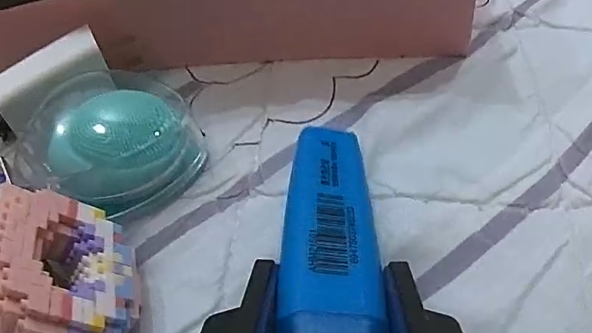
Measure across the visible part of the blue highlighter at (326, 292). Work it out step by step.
Actual size: about 2.6 cm
Edges: (276, 292), (385, 292)
Size in pixels = 385 - 276 = 109 px
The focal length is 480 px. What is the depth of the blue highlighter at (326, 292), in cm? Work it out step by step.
Depth = focal length * actual size / size in pixels = 480 * 2.6 / 109 = 11.4 cm
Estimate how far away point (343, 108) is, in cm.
17.5
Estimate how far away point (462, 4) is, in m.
0.17
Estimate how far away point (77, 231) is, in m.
0.13
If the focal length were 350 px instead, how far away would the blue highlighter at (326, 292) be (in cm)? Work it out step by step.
Depth = focal length * actual size / size in pixels = 350 * 2.6 / 109 = 8.3 cm
